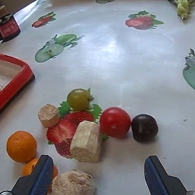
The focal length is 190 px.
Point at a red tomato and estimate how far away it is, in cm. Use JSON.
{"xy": [115, 122], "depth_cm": 17.9}
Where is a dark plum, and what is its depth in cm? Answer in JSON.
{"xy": [144, 127], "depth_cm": 17.4}
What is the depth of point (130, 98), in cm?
22.5
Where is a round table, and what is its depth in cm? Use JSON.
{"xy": [154, 70], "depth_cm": 24.6}
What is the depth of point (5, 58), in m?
0.319
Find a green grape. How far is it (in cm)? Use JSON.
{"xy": [79, 99], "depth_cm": 21.8}
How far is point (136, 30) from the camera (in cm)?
32.0
